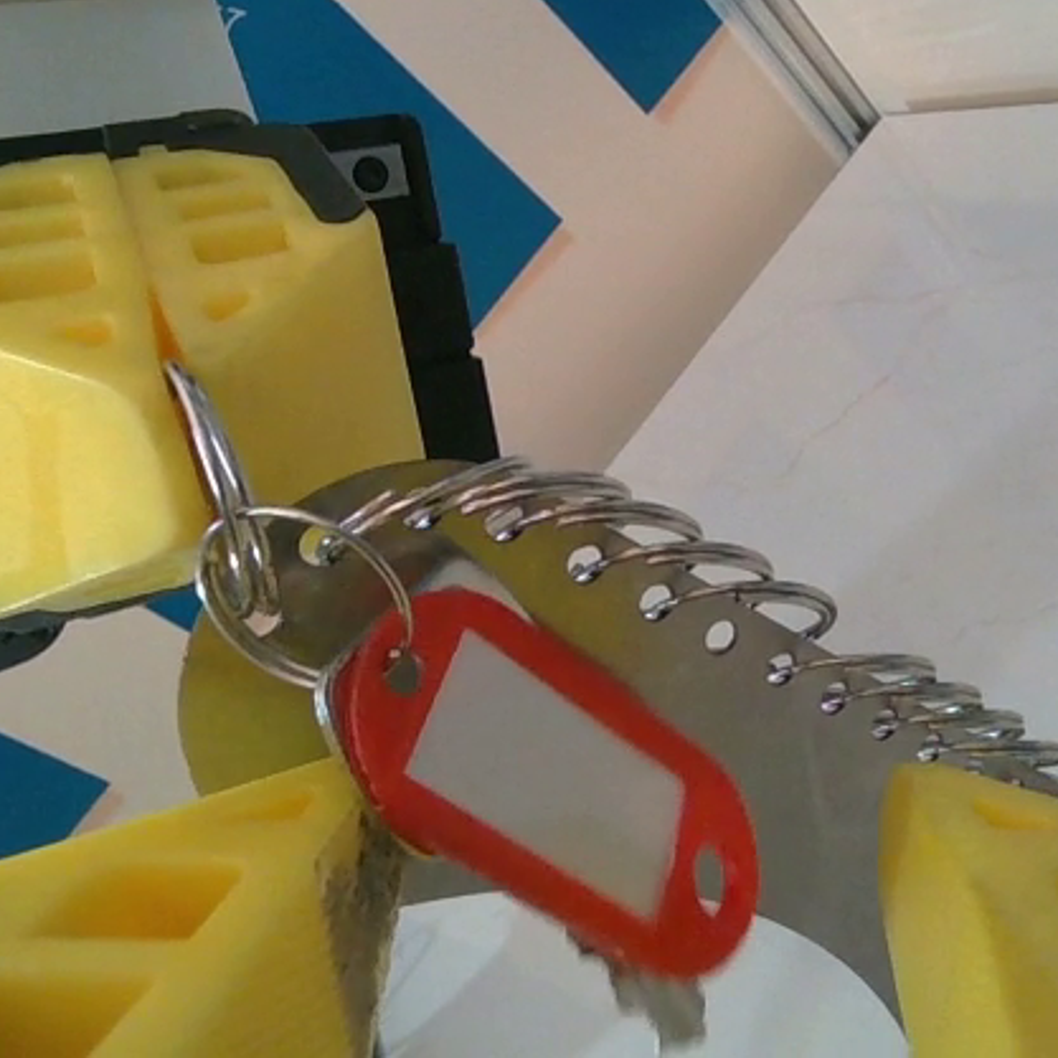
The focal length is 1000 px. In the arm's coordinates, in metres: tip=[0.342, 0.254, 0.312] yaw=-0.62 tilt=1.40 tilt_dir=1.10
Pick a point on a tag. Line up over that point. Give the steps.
Tag: pixel (496, 747)
Where the gripper would land: (643, 805)
Gap right in the picture: about -0.003 m
Gap up in the picture: about -0.001 m
Picture right, in the arm's axes = (cos(yaw), sin(yaw)) = (cos(-0.62), sin(-0.62)) = (0.814, -0.581)
Picture up, in the arm's axes = (-sin(yaw), cos(yaw)) = (0.581, 0.814)
Move = gap right * picture right + gap up * picture up = -0.003 * (0.814, -0.581) + (-0.001) * (0.581, 0.814) = (-0.003, 0.001) m
Target = tip + move = (0.342, 0.254) + (-0.003, 0.001) = (0.339, 0.255) m
Length of the move = sqrt((-0.003)^2 + 0.001^2) = 0.003 m
Already lined up (within 0.02 m)? 0.003 < 0.02, so yes
